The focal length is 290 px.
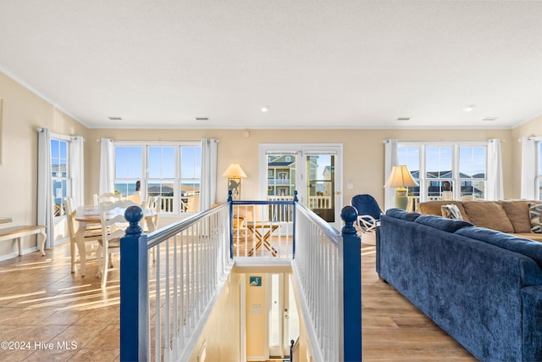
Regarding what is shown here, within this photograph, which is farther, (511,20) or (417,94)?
(417,94)

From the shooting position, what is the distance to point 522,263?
1.55m

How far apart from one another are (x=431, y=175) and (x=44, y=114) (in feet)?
25.0

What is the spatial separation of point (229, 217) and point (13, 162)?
354cm

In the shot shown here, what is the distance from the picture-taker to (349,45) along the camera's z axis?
3.46 metres

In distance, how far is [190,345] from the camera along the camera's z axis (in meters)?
1.92

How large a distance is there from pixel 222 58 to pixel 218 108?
164cm

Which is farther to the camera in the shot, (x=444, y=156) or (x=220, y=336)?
(x=444, y=156)

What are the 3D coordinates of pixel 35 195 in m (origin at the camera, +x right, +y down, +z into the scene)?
(-3.96, 0.24, 4.83)

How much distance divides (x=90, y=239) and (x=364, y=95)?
4519mm

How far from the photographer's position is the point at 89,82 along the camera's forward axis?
4.41 m

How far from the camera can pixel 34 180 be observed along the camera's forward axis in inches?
190

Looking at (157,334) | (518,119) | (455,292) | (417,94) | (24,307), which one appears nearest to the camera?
(157,334)

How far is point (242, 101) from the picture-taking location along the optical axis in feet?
16.4

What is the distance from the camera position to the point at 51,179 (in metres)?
4.98

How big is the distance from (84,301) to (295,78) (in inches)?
148

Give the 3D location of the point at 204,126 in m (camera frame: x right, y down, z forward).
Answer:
(-1.41, -1.15, 6.10)

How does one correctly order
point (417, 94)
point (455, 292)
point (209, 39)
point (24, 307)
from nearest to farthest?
1. point (455, 292)
2. point (24, 307)
3. point (209, 39)
4. point (417, 94)

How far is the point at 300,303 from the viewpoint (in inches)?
111

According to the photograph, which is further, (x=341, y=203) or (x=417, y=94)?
(x=341, y=203)

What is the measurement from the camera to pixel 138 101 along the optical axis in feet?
16.4

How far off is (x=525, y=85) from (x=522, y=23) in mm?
1853

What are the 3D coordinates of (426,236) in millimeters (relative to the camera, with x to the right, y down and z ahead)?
(1307, 470, 2420)
